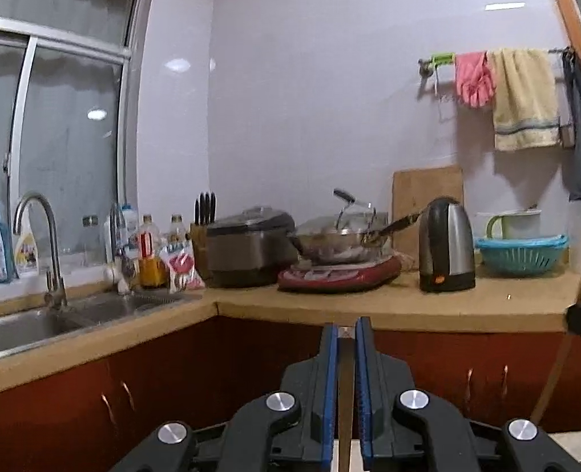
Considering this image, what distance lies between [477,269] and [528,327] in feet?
1.560

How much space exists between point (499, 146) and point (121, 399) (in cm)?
128.7

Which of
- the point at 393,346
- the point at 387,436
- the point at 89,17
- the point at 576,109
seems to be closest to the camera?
the point at 387,436

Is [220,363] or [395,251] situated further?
[395,251]

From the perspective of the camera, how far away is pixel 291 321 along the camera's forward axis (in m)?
0.832

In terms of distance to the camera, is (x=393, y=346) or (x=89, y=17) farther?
(x=89, y=17)

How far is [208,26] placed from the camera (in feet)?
5.610

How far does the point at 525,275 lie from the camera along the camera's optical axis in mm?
808

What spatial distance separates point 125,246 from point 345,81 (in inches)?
41.89

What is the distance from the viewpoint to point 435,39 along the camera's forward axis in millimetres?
1093

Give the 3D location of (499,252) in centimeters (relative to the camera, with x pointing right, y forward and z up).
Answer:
(55.4, 81.7, -4.3)

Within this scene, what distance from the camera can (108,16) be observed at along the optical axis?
4.502ft

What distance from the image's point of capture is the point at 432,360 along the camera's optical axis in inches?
25.60

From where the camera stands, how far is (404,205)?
1183 millimetres

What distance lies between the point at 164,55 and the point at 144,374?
143.7 centimetres

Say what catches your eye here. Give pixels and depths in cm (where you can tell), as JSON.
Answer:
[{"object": "L-shaped counter", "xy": [457, 302], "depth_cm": 68.6}, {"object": "sink", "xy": [12, 331]}, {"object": "wooden chopstick", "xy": [344, 442]}]

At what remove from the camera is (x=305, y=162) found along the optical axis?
1.437 metres

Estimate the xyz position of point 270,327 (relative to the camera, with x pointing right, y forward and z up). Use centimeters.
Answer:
(-5.4, 88.6, -23.5)
